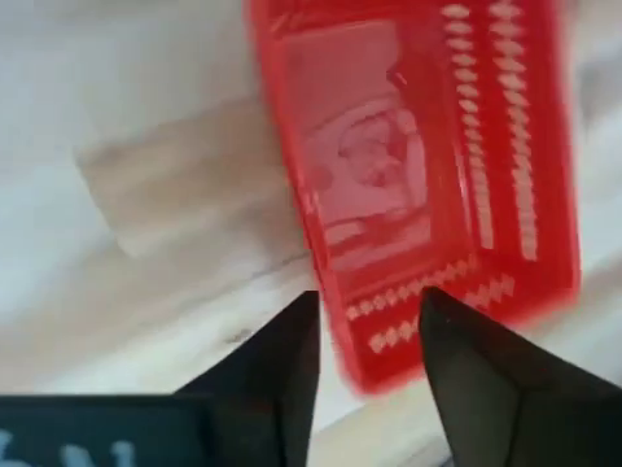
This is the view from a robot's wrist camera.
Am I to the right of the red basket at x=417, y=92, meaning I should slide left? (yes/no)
no

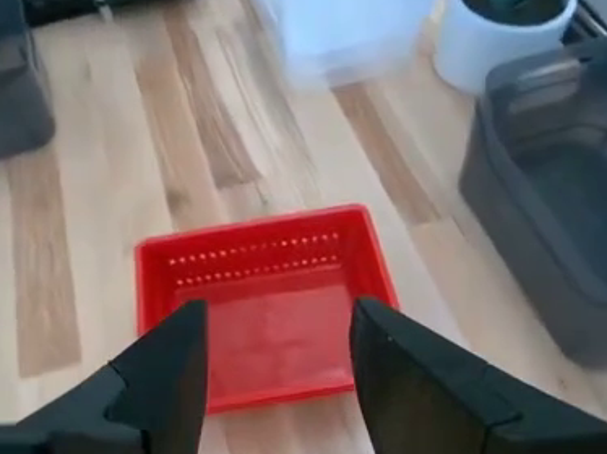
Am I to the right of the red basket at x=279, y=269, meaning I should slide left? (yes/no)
no

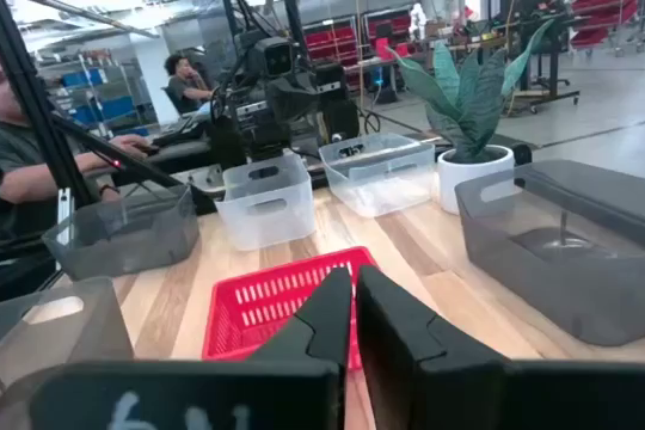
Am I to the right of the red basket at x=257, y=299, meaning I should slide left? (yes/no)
yes

